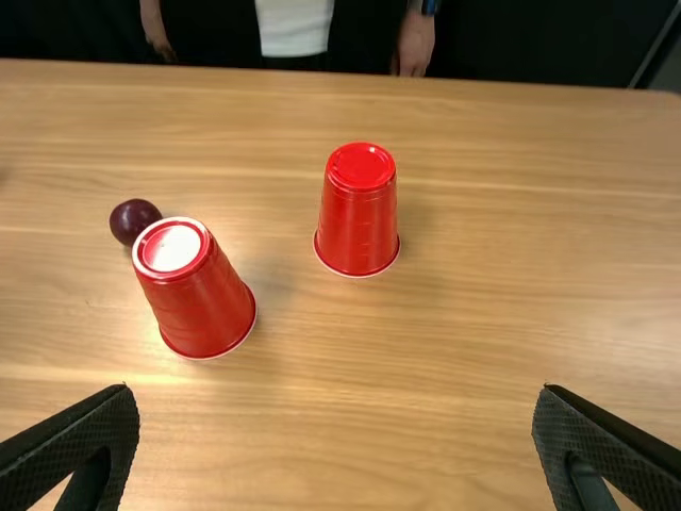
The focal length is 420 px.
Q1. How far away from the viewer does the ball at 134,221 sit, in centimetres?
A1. ~43.3 centimetres

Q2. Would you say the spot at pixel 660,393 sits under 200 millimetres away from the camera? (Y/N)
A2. N

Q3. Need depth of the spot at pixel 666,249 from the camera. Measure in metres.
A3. ~0.454 metres

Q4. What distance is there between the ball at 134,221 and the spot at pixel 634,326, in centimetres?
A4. ~51.7 centimetres

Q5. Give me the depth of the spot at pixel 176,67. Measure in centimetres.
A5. ~67.3 centimetres

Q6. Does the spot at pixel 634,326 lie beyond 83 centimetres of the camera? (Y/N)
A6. N

